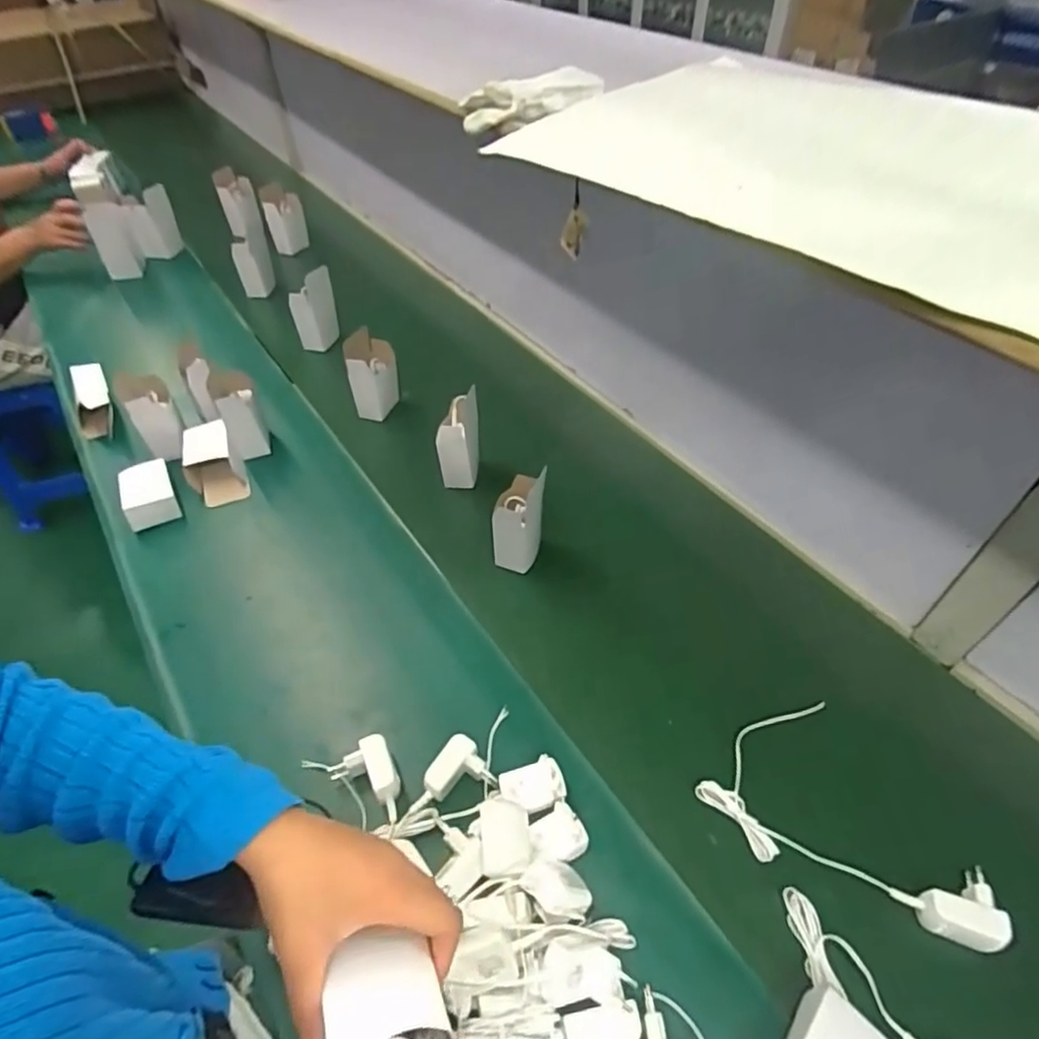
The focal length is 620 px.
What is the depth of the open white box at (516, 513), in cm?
78.7
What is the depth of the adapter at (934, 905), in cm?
57.5
